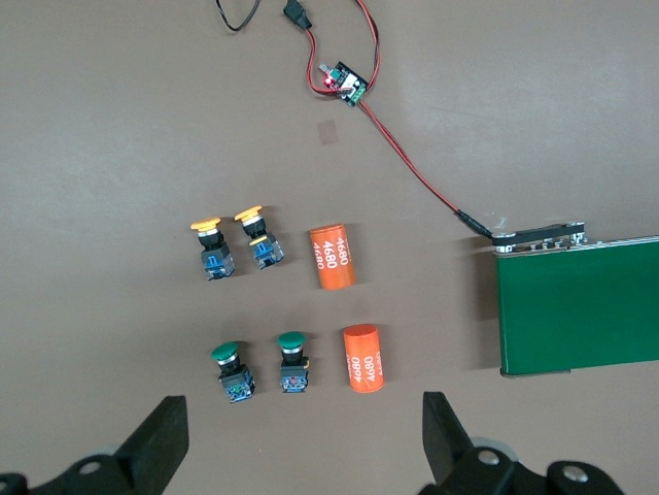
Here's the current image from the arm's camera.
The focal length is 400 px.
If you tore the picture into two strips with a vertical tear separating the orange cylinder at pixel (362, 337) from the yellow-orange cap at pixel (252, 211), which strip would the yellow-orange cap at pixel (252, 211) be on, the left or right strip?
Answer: Left
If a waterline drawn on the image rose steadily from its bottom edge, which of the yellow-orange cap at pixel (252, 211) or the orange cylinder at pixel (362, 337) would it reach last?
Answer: The yellow-orange cap
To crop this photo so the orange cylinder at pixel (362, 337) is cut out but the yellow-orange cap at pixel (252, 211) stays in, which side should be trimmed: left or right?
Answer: Right
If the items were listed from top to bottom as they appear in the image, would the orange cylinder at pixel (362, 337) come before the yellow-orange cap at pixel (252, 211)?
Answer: No
